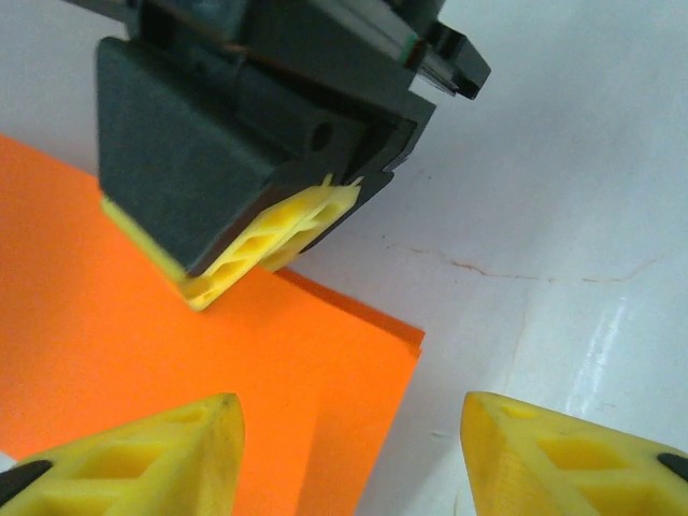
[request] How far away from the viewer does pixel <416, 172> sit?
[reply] 16.8 cm
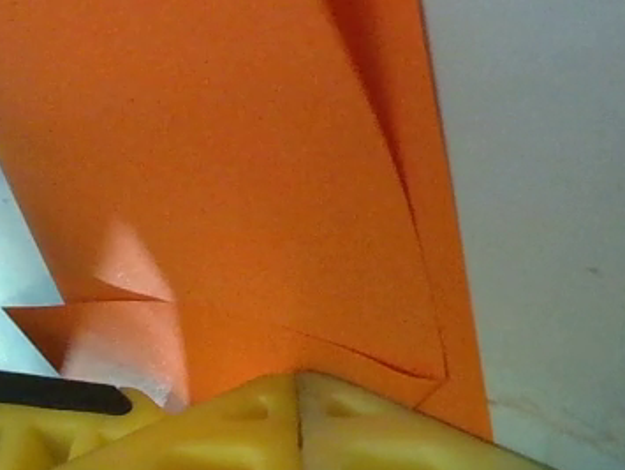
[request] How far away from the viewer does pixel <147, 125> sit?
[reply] 9.7 cm
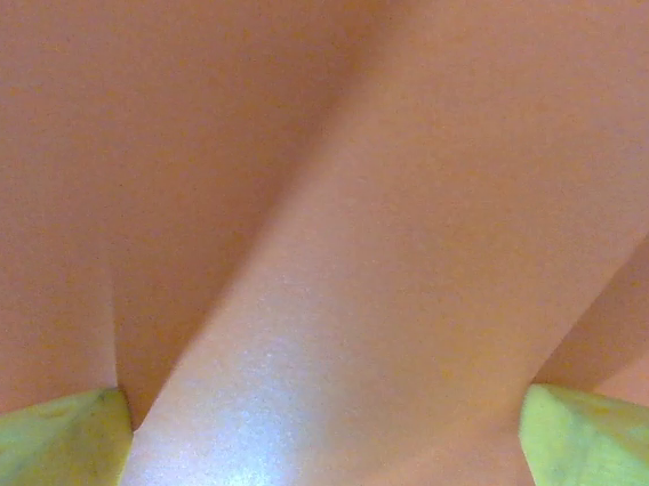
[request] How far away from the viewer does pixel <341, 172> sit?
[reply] 7.7 cm
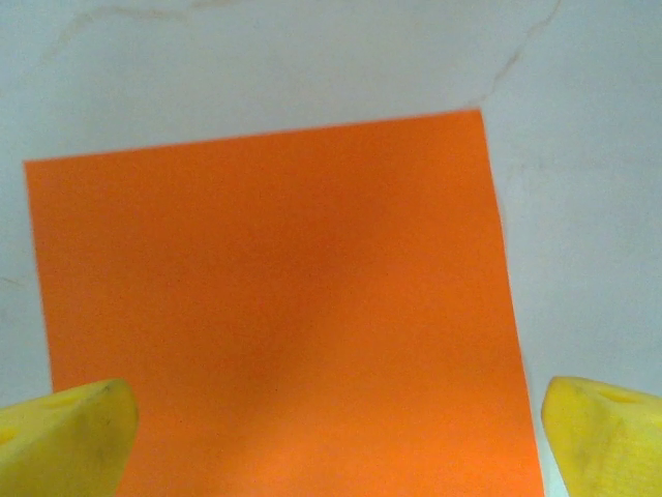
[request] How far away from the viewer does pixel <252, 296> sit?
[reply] 17.1 cm
